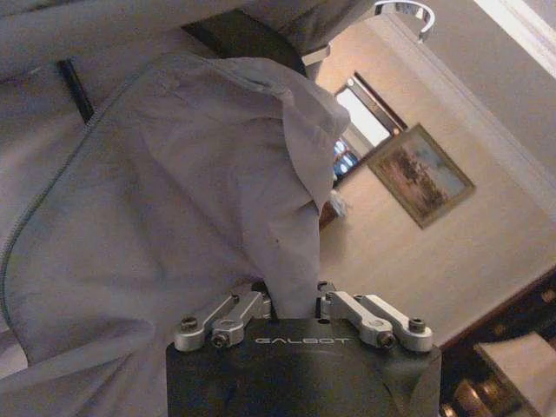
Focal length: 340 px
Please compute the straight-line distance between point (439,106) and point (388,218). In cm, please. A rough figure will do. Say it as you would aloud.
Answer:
One hundred eighteen centimetres
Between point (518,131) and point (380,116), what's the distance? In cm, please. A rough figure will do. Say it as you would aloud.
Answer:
One hundred nineteen centimetres
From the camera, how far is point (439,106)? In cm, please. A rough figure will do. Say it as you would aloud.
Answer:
Three hundred twenty-five centimetres
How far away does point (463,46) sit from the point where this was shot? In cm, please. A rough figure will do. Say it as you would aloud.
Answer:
Two hundred seventy-six centimetres
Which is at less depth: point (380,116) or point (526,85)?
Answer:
Point (526,85)
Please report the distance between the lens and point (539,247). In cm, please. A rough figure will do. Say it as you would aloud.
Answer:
Three hundred eleven centimetres
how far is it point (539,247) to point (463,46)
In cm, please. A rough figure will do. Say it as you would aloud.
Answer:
One hundred ninety-four centimetres
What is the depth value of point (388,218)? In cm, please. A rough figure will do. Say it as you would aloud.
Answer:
Three hundred thirty-eight centimetres
